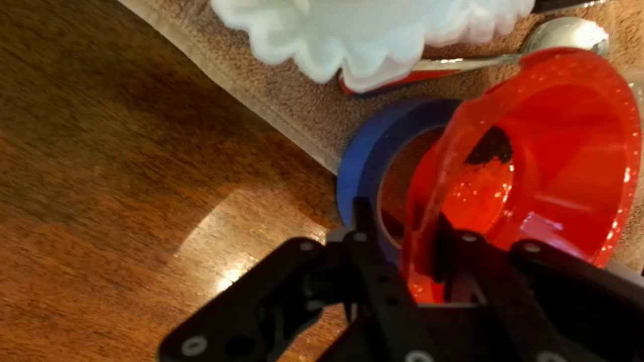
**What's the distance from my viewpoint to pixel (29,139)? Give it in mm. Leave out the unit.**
161

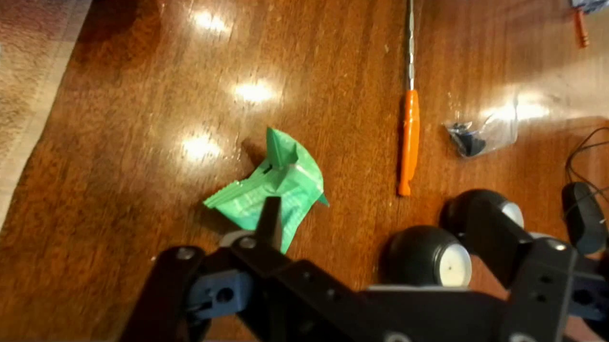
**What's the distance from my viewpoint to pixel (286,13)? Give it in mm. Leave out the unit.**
285

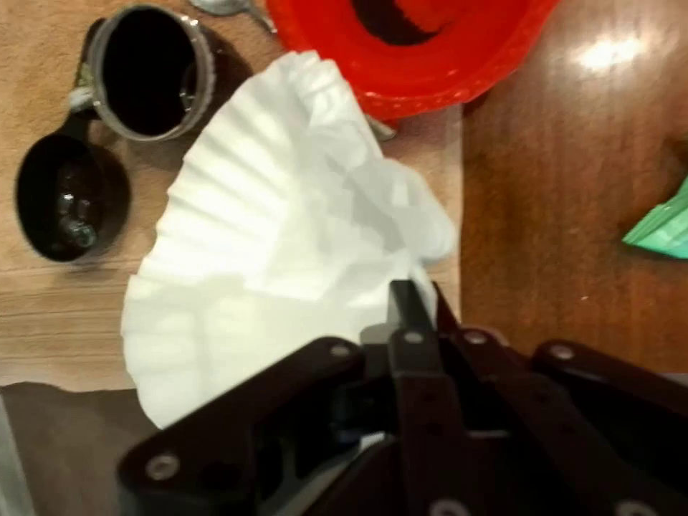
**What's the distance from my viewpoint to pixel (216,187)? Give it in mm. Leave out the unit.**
203

